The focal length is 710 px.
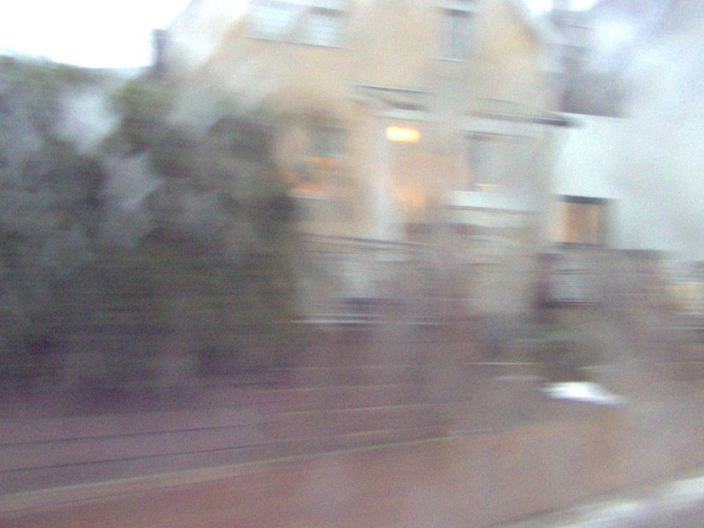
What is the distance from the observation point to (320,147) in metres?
5.25

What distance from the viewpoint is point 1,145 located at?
3.54 m

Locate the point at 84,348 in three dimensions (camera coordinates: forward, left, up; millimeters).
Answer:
(3855, 1516, -463)

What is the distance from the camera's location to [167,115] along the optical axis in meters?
4.36

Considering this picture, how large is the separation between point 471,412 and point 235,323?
3573mm

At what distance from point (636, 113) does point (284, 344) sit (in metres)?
12.1

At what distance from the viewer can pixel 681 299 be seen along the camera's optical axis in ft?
32.0

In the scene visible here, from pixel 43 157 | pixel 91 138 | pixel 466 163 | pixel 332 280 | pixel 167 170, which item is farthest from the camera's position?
pixel 466 163

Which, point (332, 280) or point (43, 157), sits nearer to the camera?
point (43, 157)

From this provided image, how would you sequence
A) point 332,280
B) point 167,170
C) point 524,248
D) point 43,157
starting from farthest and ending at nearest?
point 524,248 → point 332,280 → point 167,170 → point 43,157

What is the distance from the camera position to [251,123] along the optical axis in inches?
189

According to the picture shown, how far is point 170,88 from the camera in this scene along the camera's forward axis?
458 centimetres

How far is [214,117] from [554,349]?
6.71 metres

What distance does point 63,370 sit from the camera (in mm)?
3900

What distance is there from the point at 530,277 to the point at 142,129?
10.8 m

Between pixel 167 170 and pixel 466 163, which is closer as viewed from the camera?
pixel 167 170

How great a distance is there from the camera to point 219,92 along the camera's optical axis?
4890 mm

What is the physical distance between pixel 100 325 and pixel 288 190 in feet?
5.26

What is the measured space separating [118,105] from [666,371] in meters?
7.47

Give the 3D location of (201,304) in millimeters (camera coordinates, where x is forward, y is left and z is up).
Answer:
(4423, 954, -246)

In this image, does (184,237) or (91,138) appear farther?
(184,237)

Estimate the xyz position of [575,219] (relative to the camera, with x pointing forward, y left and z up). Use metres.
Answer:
(15.26, -4.35, 0.86)

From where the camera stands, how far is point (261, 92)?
15.4ft
